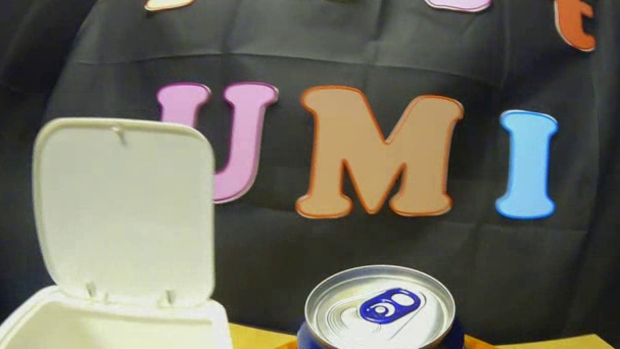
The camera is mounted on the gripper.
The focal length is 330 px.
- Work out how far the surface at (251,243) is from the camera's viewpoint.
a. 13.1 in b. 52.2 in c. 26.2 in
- c.
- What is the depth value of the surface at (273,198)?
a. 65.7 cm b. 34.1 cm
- a.
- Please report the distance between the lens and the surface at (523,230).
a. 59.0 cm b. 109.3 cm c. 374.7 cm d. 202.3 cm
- a.
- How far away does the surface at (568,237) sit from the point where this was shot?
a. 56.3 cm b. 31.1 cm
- a.
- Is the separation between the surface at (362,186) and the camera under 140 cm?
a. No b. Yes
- b.
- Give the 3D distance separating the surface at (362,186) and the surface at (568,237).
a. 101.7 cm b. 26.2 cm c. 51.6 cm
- c.
